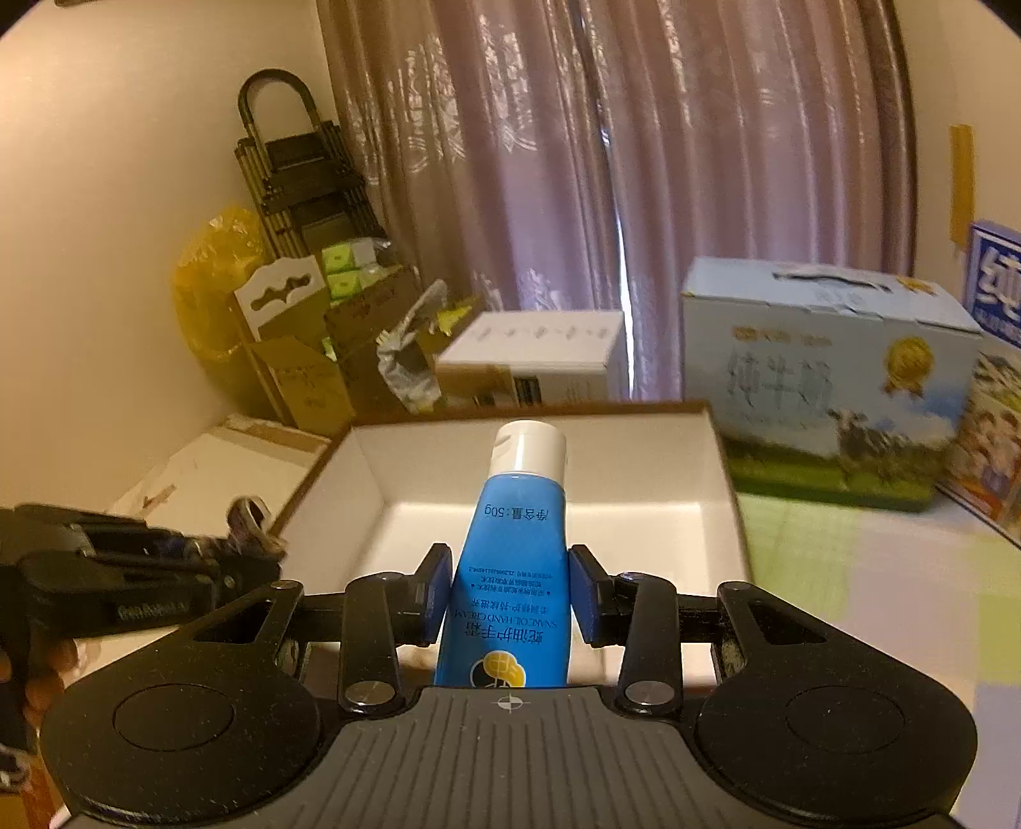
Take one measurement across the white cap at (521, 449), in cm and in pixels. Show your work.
True span: about 2.4 cm
Endpoints: (493, 446), (565, 455)
Span in the image = sqrt((565 - 493)^2 + (455 - 446)^2) = 73 px
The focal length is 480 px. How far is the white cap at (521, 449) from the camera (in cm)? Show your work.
Depth = focal length * true span / span in the image = 480 * 2.4 / 73 = 15.8 cm
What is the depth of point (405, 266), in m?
1.27
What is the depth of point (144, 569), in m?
0.14
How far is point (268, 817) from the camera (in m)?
0.03
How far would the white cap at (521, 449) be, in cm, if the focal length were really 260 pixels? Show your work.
Depth = focal length * true span / span in the image = 260 * 2.4 / 73 = 8.5 cm
